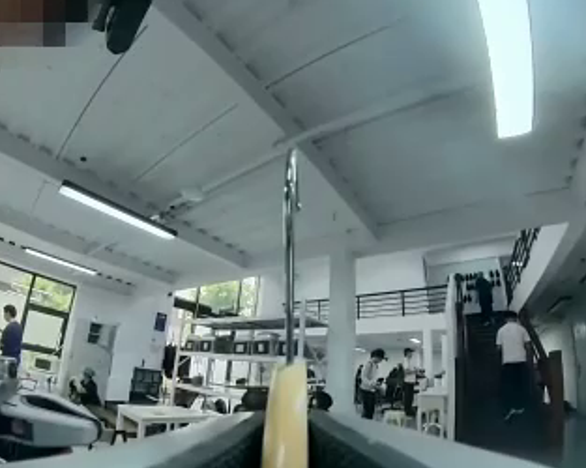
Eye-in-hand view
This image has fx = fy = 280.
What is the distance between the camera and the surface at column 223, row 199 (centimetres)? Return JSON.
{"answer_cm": 279.3}
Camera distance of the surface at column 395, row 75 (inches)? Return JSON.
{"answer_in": 59.3}
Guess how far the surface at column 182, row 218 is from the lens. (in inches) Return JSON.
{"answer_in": 124.1}
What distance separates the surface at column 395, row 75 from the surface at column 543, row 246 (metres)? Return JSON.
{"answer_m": 3.035}
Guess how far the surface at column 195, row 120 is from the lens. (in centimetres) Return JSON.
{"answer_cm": 190.4}
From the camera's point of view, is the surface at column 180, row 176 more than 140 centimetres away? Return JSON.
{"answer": true}
